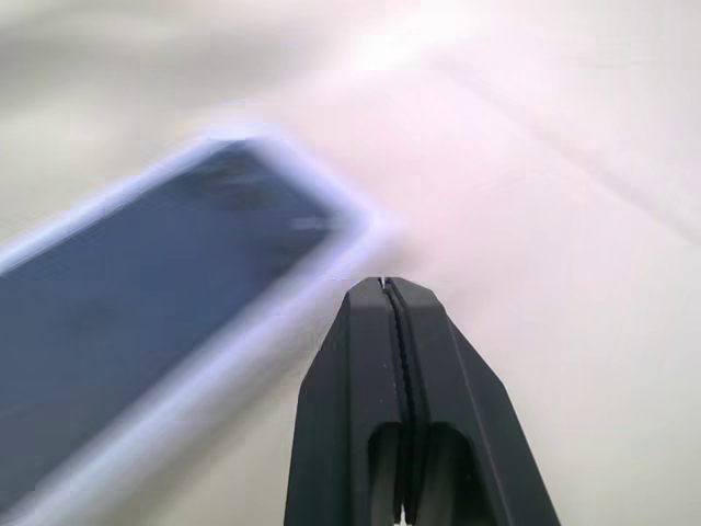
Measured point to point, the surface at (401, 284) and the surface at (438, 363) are 0.025 m apart.
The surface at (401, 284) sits 0.088 m from the camera.
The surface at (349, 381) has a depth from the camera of 0.062 m.
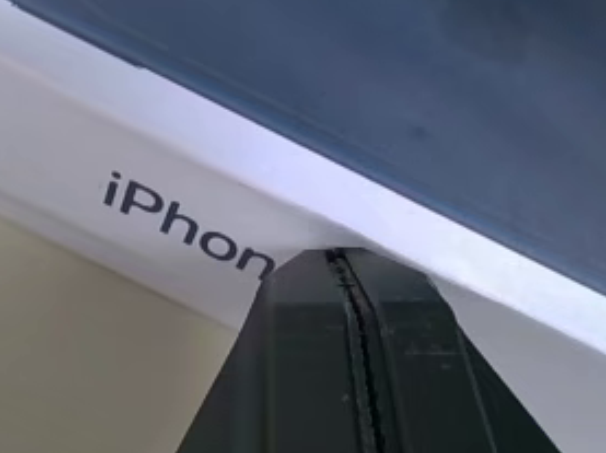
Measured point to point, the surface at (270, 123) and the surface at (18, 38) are 0.029 m apart.
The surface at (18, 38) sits 0.092 m from the camera.
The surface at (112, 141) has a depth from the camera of 0.094 m.
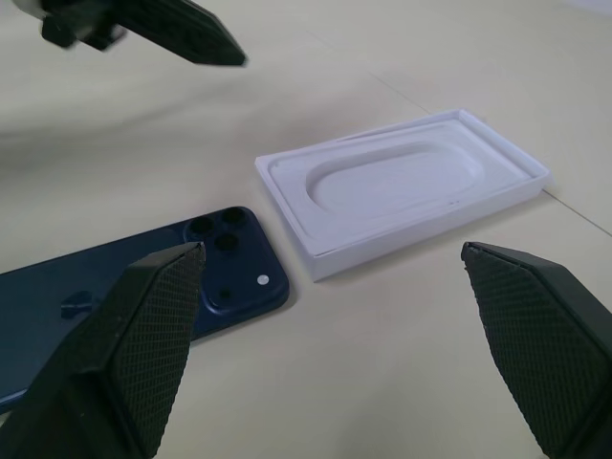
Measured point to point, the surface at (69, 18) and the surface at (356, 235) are 0.190 m apart.
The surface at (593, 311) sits 0.064 m from the camera.
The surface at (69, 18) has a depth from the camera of 0.193 m.
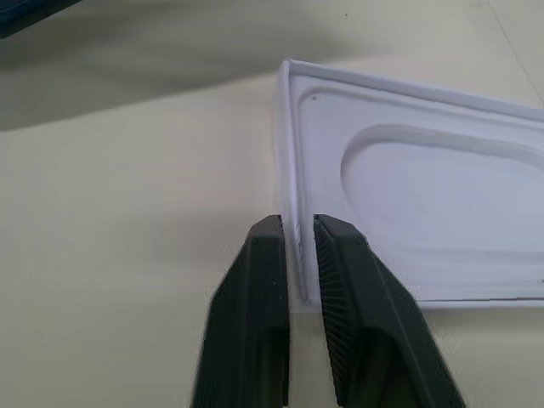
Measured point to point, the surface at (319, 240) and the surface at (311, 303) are 0.019 m apart.
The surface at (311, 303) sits 0.089 m from the camera.
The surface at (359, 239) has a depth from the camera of 0.076 m.
